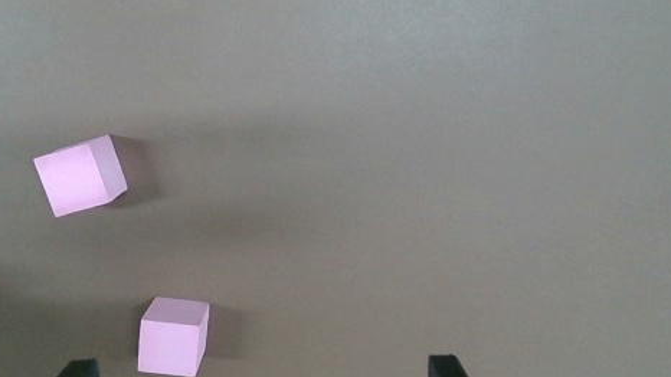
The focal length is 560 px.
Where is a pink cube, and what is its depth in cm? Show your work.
Location: (173, 325)
Edge pixels: (168, 374), (176, 300)
Span in the image = sqrt((176 - 168)^2 + (374 - 300)^2) = 74 px
Physical span: about 7.8 cm
Distance from the camera = focal length * physical span / span in the image = 560 * 7.8 / 74 = 59.0 cm
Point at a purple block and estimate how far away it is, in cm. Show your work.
Location: (79, 174)
Edge pixels: (44, 189), (118, 164)
Span in the image = sqrt((118 - 44)^2 + (189 - 164)^2) = 78 px
Physical span: about 7.6 cm
Distance from the camera = focal length * physical span / span in the image = 560 * 7.6 / 78 = 54.6 cm
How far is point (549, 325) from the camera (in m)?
0.630
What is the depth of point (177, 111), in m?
0.595
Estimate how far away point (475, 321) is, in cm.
63.2
